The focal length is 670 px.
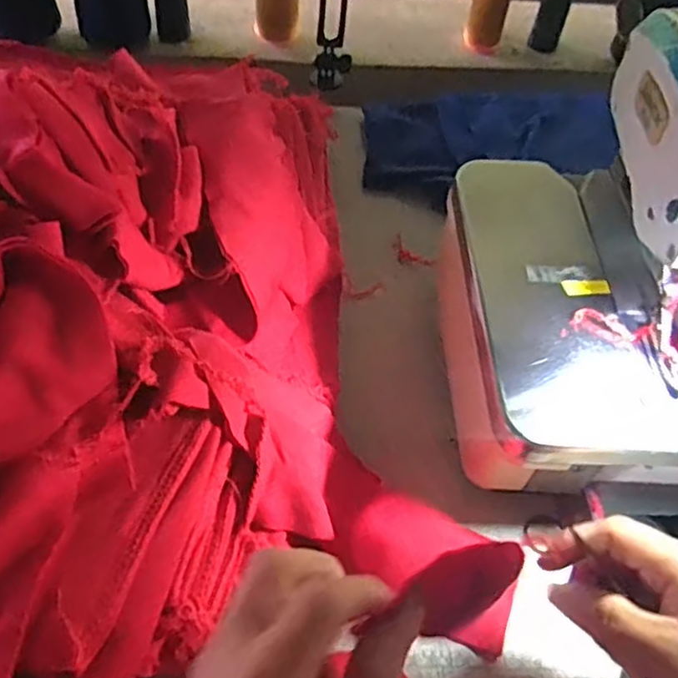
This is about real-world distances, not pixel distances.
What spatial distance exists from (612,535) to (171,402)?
21.2 centimetres

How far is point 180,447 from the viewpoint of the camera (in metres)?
0.337

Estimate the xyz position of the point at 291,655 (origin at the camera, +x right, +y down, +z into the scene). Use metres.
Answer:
(-0.015, 0.102, 0.214)

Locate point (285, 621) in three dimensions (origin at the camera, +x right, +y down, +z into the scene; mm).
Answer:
(-18, 93, 218)

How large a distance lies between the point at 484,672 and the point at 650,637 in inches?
4.68

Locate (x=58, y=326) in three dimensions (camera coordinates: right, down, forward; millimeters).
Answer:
(-137, -6, 319)

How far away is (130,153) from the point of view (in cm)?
38.8

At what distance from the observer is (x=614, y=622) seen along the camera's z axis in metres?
0.283

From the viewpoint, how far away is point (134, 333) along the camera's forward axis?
33.7 centimetres

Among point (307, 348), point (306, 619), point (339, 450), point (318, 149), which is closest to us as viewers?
point (306, 619)

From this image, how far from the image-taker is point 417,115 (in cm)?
63.6

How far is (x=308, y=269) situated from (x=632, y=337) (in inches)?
8.27

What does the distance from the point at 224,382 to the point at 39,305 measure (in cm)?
9.8

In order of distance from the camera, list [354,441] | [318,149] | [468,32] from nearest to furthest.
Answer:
1. [354,441]
2. [318,149]
3. [468,32]

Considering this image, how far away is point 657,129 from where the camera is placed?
319 mm

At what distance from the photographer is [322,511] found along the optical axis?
0.361 m

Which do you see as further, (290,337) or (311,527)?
(290,337)

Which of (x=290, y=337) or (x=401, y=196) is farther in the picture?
(x=401, y=196)

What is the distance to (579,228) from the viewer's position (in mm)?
432

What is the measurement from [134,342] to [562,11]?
0.691 metres

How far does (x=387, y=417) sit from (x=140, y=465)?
209mm

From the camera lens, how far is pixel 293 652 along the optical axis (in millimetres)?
214
